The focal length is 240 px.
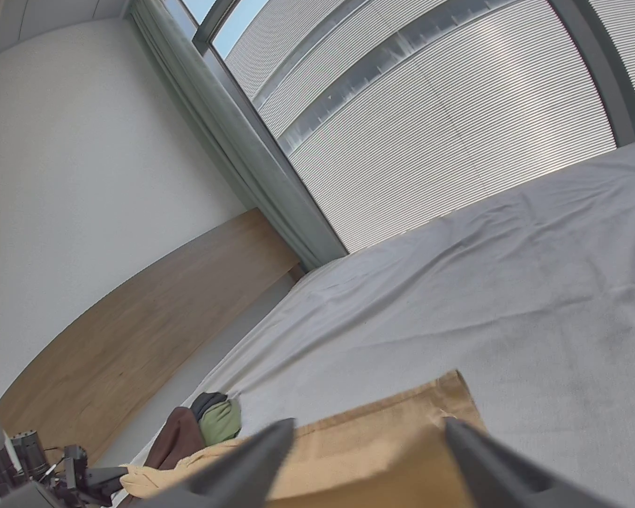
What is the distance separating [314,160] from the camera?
47.65 inches

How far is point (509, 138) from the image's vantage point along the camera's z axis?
687 mm

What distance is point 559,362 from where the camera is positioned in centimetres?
13.5

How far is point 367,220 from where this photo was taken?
1.170 meters

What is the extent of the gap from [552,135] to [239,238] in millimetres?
1416

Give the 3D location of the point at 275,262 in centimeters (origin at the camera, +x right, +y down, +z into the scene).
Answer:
(-22.3, 4.0, 130.2)

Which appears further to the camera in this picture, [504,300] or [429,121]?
[429,121]

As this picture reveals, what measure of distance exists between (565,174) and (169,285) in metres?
1.441

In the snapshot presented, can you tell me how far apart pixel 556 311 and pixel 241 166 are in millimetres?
1366

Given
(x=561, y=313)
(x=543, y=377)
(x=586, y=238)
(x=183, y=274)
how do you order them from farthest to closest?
(x=183, y=274)
(x=586, y=238)
(x=561, y=313)
(x=543, y=377)

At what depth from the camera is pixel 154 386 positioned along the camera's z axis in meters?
0.746

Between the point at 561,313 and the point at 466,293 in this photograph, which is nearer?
the point at 561,313

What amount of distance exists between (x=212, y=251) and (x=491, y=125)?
126.7 cm

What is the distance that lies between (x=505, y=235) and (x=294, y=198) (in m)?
0.978

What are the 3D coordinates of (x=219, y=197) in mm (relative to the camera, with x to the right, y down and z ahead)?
(-540, -317, 1334)

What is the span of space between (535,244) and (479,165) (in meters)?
0.629

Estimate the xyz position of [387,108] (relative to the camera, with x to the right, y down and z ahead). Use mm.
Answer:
(259, -600, 907)

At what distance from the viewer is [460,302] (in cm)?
32.0

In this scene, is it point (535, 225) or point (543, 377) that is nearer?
point (543, 377)

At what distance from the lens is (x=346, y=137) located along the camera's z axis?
1.062 meters

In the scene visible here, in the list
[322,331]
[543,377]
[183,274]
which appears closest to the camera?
[543,377]

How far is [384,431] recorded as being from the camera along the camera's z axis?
0.200m

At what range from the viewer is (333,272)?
104.1 centimetres
